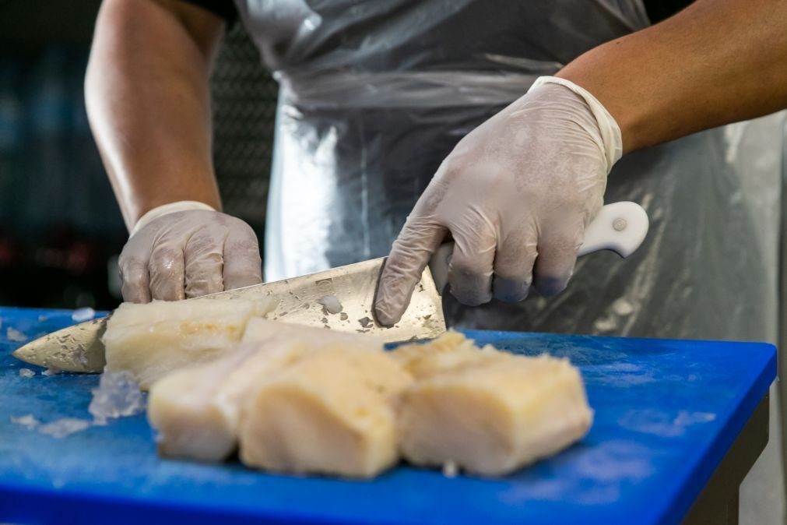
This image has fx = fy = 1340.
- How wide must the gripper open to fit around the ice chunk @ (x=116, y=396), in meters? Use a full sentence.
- A gripper closing on the ice chunk @ (x=116, y=396) needs an opening of about 0.025 m.
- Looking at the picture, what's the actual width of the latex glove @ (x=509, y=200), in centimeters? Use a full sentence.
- The physical width of the latex glove @ (x=509, y=200) comes out to 9.8 cm.
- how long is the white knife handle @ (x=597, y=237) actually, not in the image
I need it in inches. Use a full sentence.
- The estimated length of the white knife handle @ (x=597, y=237) is 5.3 in.
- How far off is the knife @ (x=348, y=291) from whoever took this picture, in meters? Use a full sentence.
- Measured from the camera, the knife @ (x=348, y=291) is 0.795 m away.
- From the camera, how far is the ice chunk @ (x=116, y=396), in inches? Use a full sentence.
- The ice chunk @ (x=116, y=396) has a depth from the camera of 27.0 in.
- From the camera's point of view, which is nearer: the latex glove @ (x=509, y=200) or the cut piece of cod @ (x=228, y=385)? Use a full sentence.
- Of the two, the latex glove @ (x=509, y=200) and the cut piece of cod @ (x=228, y=385), the one nearest the camera is the cut piece of cod.
